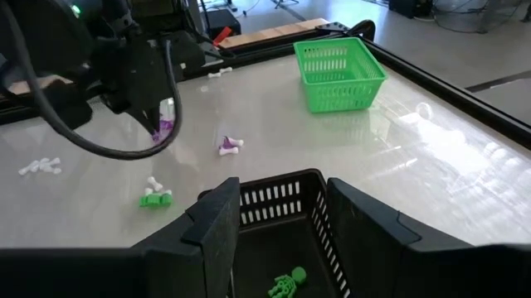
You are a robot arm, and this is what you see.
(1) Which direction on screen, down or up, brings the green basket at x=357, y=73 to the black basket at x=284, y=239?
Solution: down
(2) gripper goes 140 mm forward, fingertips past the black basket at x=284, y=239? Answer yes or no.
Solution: yes
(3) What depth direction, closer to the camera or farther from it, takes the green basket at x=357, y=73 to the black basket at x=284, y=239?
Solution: closer
